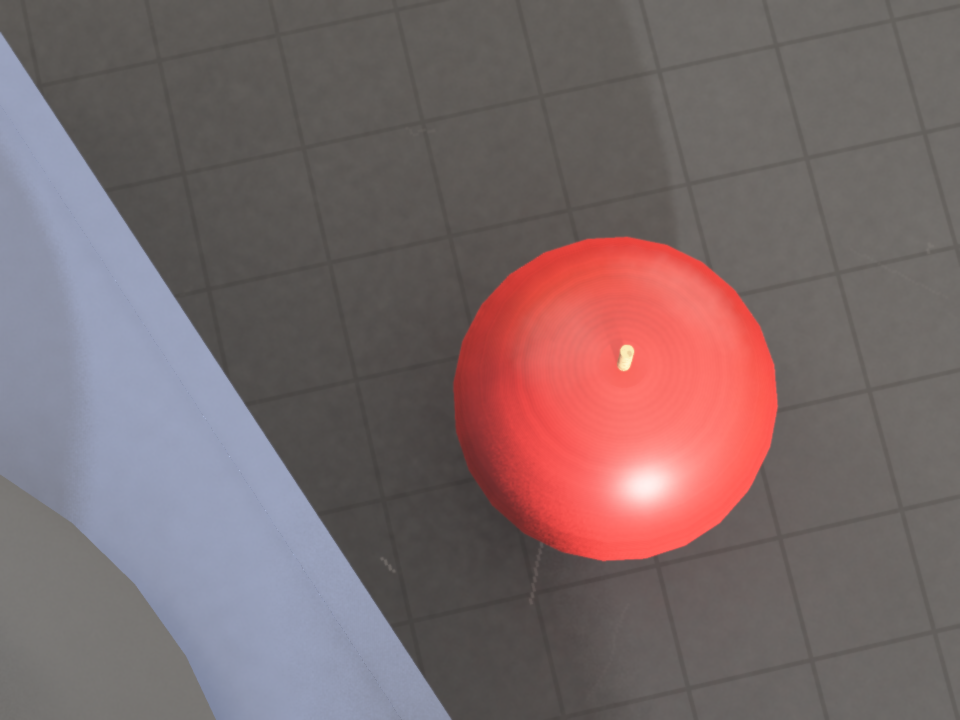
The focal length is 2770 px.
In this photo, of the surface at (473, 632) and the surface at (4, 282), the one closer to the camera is the surface at (4, 282).
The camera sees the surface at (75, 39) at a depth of 58.9 centimetres.
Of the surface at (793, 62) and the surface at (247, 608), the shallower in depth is the surface at (247, 608).
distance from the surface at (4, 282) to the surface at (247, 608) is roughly 6.2 centimetres
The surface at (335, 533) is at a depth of 56.5 centimetres.
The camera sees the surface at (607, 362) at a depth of 51.4 centimetres.
